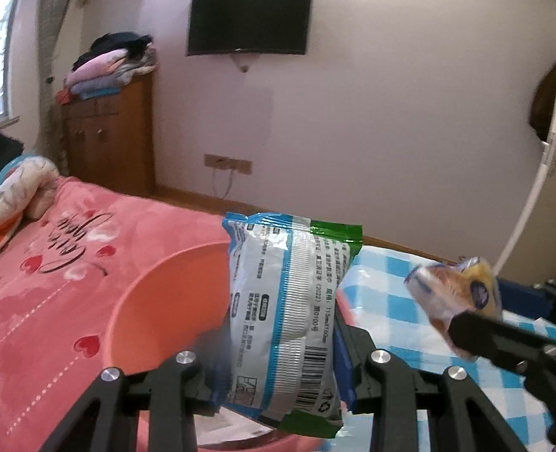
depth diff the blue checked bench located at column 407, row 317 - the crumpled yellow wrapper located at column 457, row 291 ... 262 mm
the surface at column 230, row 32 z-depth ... 1132 mm
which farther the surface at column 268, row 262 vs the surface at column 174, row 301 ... the surface at column 174, row 301
